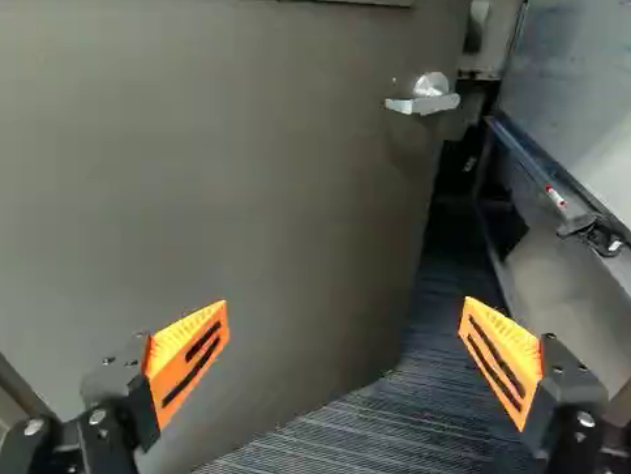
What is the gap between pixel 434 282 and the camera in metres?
1.598

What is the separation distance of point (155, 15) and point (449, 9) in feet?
1.646

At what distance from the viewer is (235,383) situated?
0.855 metres

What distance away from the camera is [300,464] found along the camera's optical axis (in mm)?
966

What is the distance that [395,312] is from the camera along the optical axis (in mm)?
1028

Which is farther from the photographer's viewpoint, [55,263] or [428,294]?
[428,294]

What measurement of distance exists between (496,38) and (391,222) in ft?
9.576

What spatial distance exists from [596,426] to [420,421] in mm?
1141

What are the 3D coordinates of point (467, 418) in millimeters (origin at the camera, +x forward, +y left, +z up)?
(1048, -529, -633)

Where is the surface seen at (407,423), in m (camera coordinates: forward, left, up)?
(1.043, -0.314, -0.637)

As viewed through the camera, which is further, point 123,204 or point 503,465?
point 503,465

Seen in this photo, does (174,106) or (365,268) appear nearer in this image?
(174,106)

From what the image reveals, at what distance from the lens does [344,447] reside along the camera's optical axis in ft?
3.267

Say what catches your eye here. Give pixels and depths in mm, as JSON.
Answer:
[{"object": "silver metal lever handle", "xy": [425, 105], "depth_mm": 571}, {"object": "white rectangular whiteboard", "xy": [627, 67], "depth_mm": 771}]

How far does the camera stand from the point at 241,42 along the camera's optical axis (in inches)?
18.48

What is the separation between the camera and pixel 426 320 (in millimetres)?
1394

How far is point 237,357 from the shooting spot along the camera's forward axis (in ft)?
2.650

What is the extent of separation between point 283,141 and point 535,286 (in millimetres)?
1350
